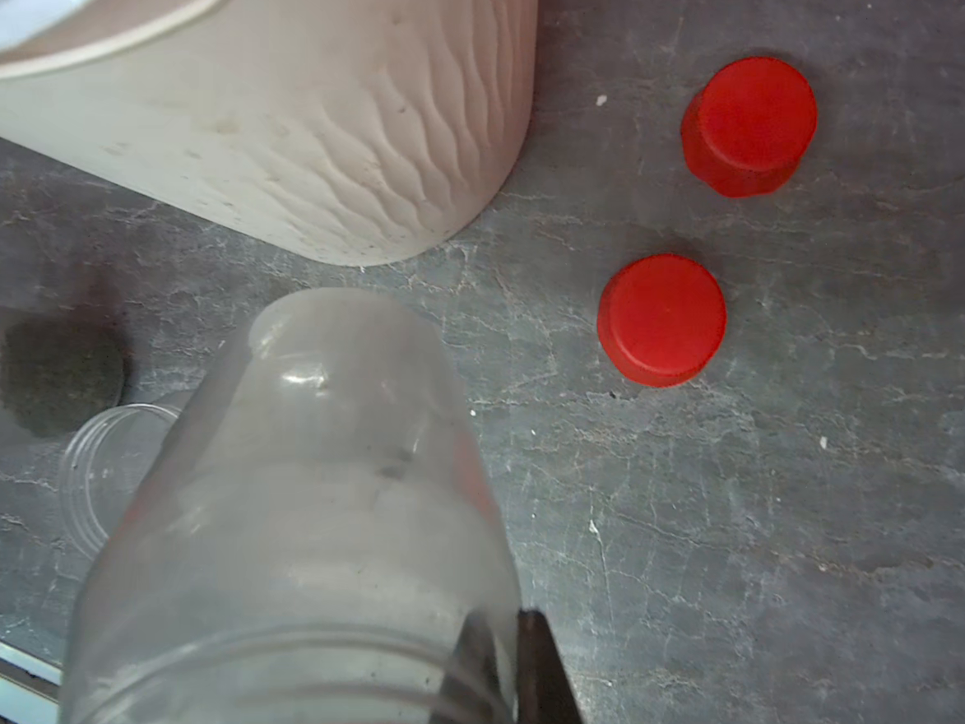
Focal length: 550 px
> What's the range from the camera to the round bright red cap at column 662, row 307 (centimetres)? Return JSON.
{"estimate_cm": 30.4}
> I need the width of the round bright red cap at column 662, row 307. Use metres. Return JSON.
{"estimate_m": 0.069}
